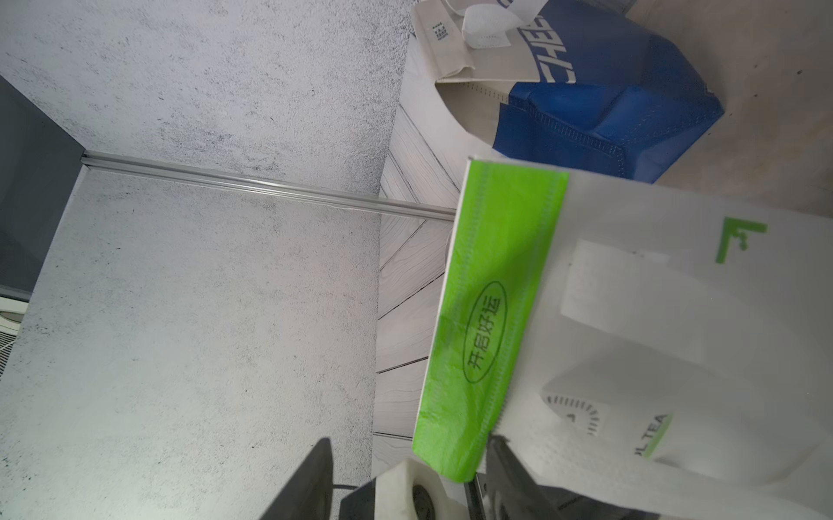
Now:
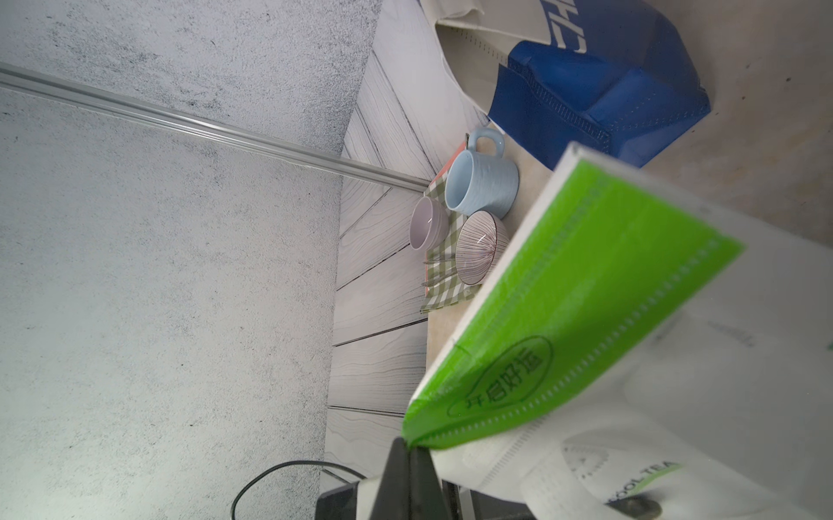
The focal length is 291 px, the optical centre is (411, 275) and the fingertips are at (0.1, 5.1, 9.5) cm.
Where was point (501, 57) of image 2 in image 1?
[502, 97]
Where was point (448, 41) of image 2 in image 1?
[450, 94]
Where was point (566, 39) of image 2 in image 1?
[555, 74]
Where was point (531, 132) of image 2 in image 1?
[538, 156]
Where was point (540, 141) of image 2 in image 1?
[550, 162]
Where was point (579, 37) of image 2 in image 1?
[568, 70]
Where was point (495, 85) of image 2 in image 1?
[497, 122]
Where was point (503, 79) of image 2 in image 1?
[505, 115]
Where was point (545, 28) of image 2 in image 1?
[534, 69]
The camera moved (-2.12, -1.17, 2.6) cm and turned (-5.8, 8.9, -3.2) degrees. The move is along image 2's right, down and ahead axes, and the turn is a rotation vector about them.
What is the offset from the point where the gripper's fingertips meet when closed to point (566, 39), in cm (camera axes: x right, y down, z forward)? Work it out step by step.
In image 1: (555, 74)
Lens distortion: small
Corrected for the turn = (555, 74) rotated by (5.8, -8.9, 3.2) degrees = (522, 50)
Shift in x = 522 - 566 = -44 px
Pixels from centre = 522 - 411 = 111 px
Depth = (focal length · move right - pixels from centre · move ahead) / shift = (291 · (-2.12) - 111 · 2.6) / (-44) = (-616.92 - 288.6) / (-44) = -905.52 / (-44) = 20.6 cm
Right of the camera ≈ 11.0 cm
Down from the camera ≈ -15.6 cm
From the fingertips = (right, down, depth) - fingertips = (11.0, -15.6, 20.6) - (0.1, 5.1, 9.5) = (10.9, -20.7, 11.1) cm
Between the fingers? no
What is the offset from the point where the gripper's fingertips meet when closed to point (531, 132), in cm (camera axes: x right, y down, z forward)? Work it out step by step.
In image 1: (538, 156)
Lens distortion: small
Corrected for the turn = (538, 156) rotated by (5.8, -8.9, 3.2) degrees = (499, 134)
Shift in x = 499 - 531 = -32 px
Pixels from centre = 499 - 411 = 88 px
Depth = (focal length · move right - pixels from centre · move ahead) / shift = (291 · (-2.12) - 88 · 2.6) / (-32) = (-616.92 - 228.8) / (-32) = -845.72 / (-32) = 26.4 cm
Right of the camera ≈ 10.9 cm
Down from the camera ≈ -12.2 cm
From the fingertips = (right, down, depth) - fingertips = (10.9, -12.2, 26.4) - (0.1, 5.1, 9.5) = (10.8, -17.3, 16.9) cm
Between the fingers? no
